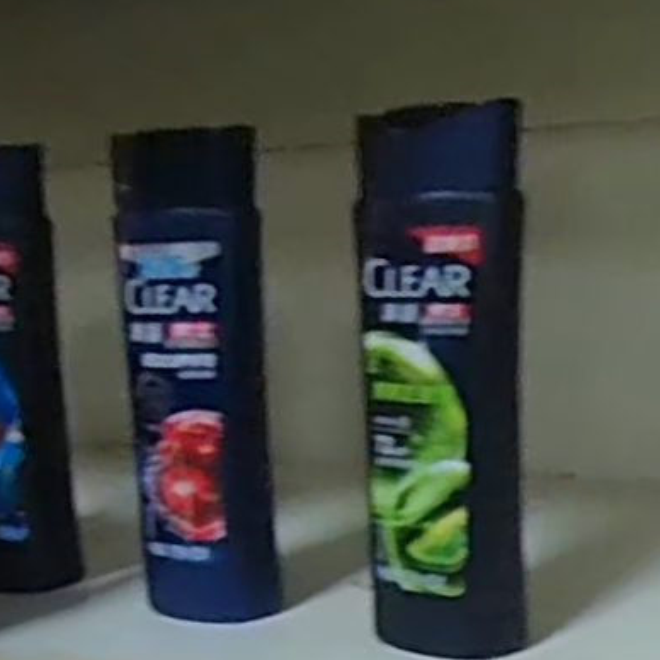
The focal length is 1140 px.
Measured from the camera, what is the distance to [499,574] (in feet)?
1.18

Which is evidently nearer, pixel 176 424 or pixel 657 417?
pixel 176 424

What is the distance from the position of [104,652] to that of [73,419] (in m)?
0.11

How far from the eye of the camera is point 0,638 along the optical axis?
397mm

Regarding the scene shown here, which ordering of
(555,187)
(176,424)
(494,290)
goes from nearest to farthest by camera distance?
(494,290) < (176,424) < (555,187)

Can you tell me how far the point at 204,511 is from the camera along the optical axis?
397 millimetres

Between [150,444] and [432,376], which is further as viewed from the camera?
[150,444]

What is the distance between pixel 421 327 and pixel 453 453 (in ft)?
0.13

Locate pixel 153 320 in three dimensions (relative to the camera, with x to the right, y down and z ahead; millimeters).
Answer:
(-62, -3, 402)

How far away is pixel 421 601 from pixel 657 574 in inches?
4.55

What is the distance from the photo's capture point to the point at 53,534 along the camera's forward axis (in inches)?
17.84

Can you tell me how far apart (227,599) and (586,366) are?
0.888ft

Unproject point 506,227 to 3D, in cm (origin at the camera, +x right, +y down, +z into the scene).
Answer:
(5.3, -3.1, 35.1)

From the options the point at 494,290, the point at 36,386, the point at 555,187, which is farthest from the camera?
the point at 555,187

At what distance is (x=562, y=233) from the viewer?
0.59 m

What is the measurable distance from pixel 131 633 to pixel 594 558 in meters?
0.18

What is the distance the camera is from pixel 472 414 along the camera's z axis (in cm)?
35.2

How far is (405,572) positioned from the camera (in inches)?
14.27

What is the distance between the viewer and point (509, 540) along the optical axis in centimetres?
36.4

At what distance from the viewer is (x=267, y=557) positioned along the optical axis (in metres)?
0.41

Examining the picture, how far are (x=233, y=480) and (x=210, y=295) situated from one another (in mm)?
65

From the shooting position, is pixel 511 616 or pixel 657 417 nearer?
pixel 511 616

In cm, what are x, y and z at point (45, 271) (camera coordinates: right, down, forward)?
(-11.3, -2.3, 45.6)
